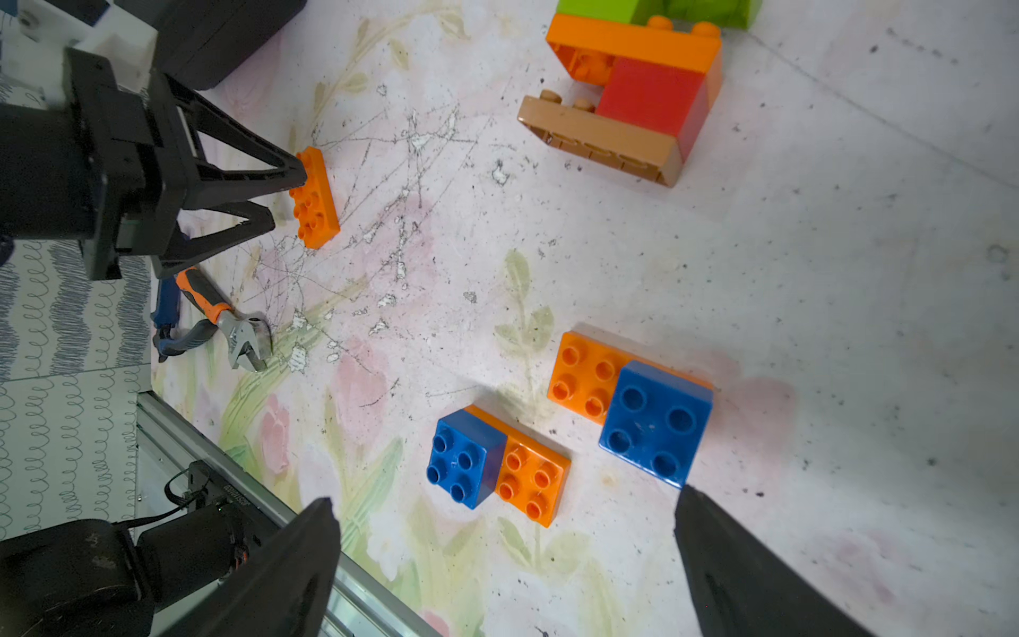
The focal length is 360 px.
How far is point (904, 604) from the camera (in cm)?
11.9
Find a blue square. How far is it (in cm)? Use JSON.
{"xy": [659, 410], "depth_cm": 12.9}
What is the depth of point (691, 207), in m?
0.15
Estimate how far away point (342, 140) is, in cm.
25.7
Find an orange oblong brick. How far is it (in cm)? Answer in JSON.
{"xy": [535, 470], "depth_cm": 17.6}
